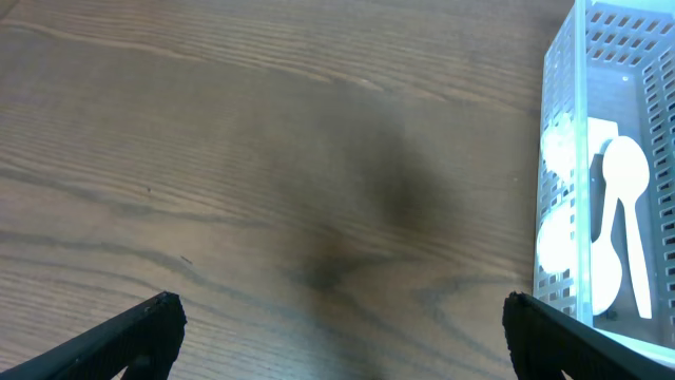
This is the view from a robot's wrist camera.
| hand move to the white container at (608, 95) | 29.6 centimeters right / 0.1 centimeters up / 31.2 centimeters forward |
